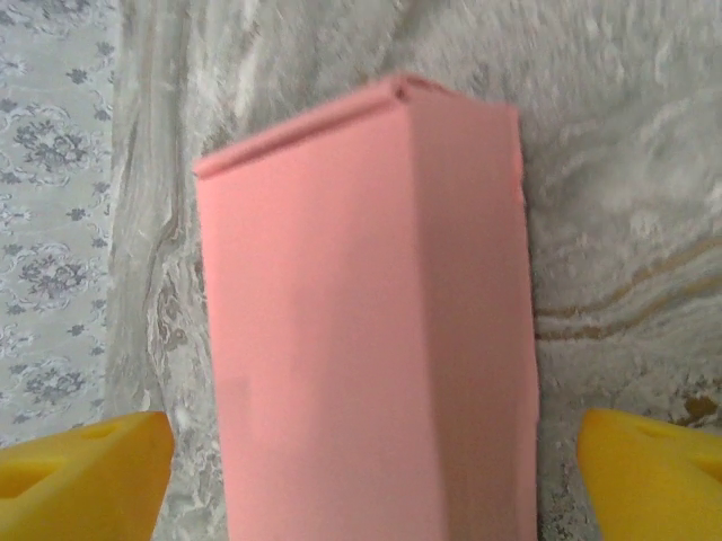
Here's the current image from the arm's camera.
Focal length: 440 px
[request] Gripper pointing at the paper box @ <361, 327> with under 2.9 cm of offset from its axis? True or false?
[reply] True.
